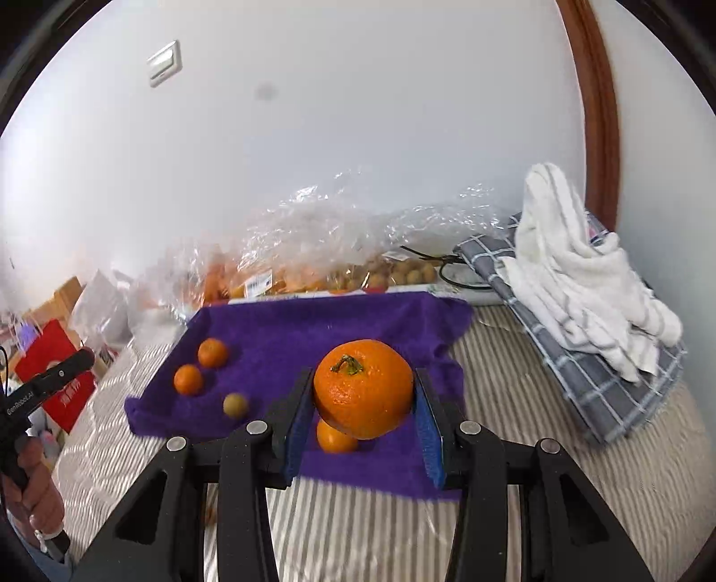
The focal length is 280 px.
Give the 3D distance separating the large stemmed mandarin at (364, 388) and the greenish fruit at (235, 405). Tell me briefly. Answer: Roughly 7.8 in in a straight line.
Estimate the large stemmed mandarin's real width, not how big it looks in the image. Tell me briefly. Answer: Maybe 1.5 in.
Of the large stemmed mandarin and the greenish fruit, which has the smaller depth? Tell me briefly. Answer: The large stemmed mandarin is closer.
